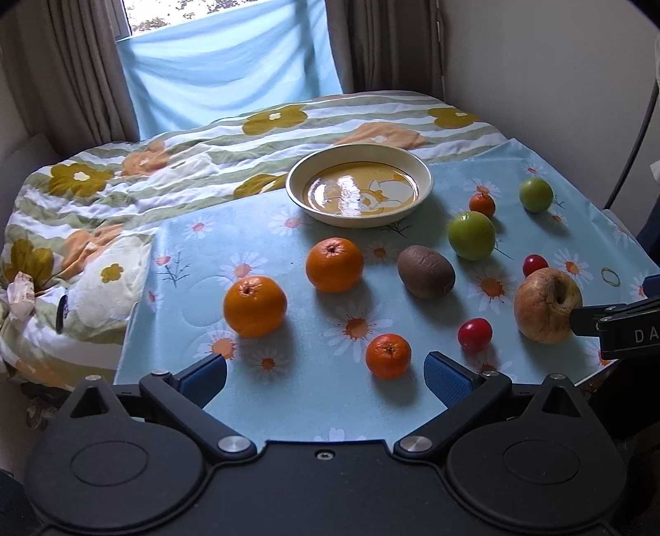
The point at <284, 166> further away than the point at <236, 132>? no
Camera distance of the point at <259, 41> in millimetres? That's 1170 mm.
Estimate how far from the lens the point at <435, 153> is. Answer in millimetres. It's roughly 811 mm from the lens.
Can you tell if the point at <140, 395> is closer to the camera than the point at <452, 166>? yes
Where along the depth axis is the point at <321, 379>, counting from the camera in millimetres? Roughly 259 mm from the viewpoint.
